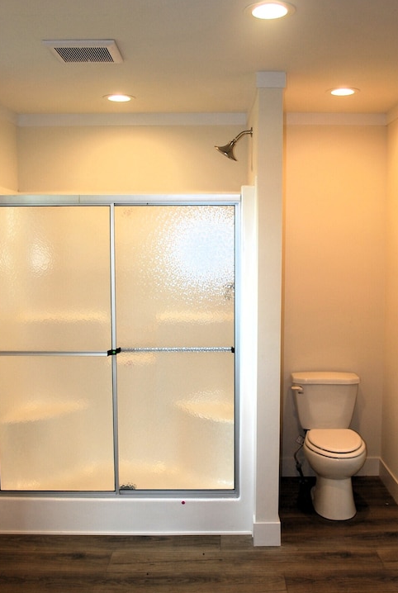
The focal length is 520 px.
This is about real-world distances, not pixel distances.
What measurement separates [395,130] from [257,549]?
2653 mm

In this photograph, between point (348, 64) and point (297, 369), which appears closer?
point (348, 64)

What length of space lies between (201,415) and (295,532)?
847mm

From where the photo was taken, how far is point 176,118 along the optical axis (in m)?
3.47

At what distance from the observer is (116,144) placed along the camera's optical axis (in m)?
3.52

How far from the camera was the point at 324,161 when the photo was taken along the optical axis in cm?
350

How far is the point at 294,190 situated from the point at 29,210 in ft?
5.59

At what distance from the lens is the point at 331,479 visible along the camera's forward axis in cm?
308

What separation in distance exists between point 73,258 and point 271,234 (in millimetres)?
1118

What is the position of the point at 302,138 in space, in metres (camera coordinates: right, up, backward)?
(0.70, 1.06, -3.49)

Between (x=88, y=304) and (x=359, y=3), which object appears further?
(x=88, y=304)

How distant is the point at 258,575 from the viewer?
2575 mm

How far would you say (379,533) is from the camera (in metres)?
2.92

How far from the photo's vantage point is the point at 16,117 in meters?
3.49

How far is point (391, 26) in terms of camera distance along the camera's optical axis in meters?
2.03

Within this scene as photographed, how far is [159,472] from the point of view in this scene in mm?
3030

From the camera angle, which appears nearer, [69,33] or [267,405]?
[69,33]

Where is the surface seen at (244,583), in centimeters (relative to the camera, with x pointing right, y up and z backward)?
(22, -138, -251)

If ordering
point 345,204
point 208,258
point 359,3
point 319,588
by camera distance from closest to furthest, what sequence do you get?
point 359,3, point 319,588, point 208,258, point 345,204

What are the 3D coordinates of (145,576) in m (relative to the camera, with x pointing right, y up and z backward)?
(-0.26, -1.39, -2.61)

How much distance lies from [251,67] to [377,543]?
2.59 m

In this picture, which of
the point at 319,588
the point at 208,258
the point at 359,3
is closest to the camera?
the point at 359,3

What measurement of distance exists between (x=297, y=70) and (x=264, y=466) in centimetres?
207
